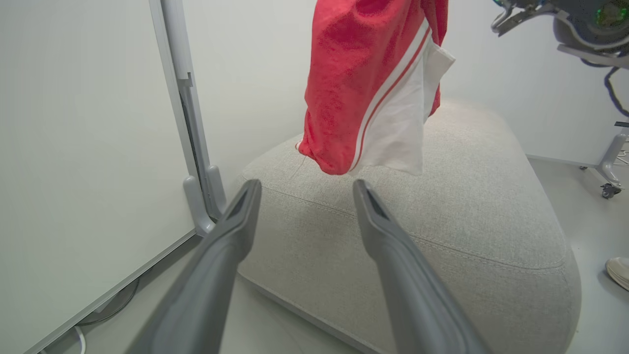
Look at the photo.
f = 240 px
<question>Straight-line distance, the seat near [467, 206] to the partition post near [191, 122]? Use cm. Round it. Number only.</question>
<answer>63</answer>
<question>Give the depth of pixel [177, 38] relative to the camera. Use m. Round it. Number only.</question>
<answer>0.54</answer>
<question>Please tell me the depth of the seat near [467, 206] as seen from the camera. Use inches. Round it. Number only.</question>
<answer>13</answer>
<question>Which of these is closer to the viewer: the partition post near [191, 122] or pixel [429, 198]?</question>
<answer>pixel [429, 198]</answer>
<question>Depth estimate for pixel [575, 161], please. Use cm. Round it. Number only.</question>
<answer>103</answer>
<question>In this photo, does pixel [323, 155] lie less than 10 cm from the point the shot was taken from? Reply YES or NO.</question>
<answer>NO</answer>
